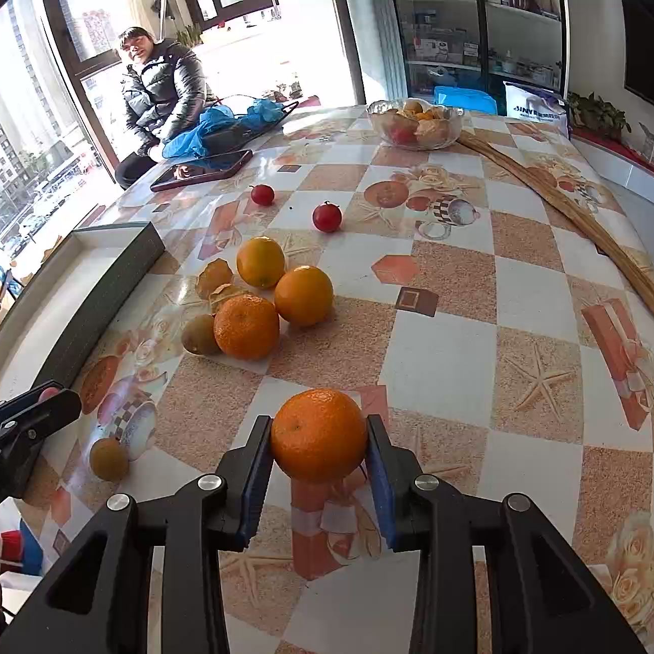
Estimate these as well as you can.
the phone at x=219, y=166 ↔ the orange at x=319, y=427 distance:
39.9 cm
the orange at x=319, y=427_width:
3.2 cm
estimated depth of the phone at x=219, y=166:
35.8 cm
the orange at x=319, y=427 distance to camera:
9.6 cm
